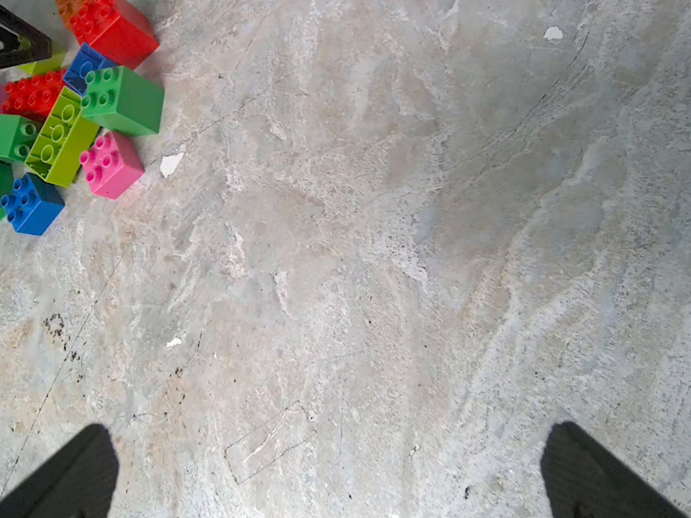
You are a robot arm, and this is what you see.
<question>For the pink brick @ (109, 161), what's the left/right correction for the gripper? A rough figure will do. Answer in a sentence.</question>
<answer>The lateral move that lines the hand up with the pink brick @ (109, 161) is 6 inches left.</answer>
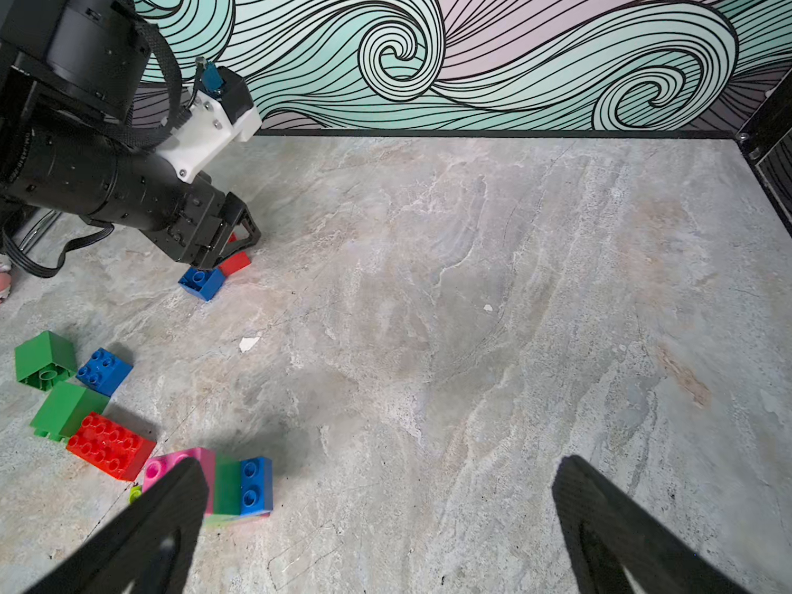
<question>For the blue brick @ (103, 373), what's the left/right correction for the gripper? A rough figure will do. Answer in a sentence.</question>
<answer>The lateral move that lines the hand up with the blue brick @ (103, 373) is 10 inches left.</answer>
